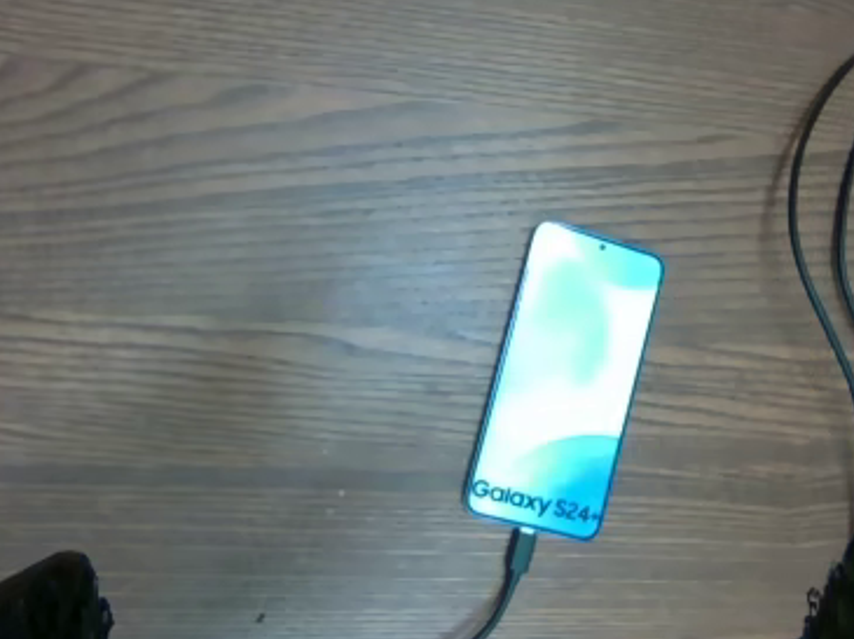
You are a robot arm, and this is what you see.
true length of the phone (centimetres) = 15.8
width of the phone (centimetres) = 7.2
